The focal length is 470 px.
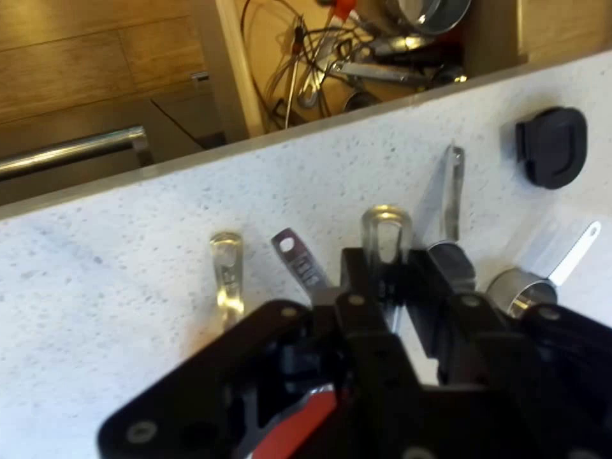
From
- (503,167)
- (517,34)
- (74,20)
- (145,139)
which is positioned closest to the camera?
(145,139)

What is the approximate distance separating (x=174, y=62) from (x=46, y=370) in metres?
0.971

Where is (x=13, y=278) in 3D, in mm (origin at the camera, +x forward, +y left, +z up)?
(258, 163, -28)

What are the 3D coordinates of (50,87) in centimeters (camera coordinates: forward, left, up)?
(103.1, 56.6, 31.4)

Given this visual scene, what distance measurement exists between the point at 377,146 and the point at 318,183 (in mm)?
49

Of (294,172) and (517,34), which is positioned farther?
(517,34)

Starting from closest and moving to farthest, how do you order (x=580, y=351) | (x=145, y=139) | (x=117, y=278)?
1. (x=580, y=351)
2. (x=117, y=278)
3. (x=145, y=139)

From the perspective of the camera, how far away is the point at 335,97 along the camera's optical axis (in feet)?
1.499

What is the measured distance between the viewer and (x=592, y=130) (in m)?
0.392

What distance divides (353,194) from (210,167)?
0.101m

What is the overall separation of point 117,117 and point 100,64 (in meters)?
0.376

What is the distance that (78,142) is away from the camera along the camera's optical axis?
1.041 feet

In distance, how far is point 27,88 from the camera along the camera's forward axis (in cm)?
101.5

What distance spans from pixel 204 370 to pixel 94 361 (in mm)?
231

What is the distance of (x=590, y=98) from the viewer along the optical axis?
37.9 cm

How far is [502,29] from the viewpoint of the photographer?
43.1 centimetres

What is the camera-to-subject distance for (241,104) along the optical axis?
345mm

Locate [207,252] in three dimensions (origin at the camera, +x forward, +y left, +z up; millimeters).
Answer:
(297, 63, -14)

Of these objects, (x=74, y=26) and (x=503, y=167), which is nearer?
(x=503, y=167)

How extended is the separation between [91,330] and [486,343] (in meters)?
0.253

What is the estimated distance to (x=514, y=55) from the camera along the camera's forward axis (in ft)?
1.402

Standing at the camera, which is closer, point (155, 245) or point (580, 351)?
point (580, 351)

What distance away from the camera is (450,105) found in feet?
1.085
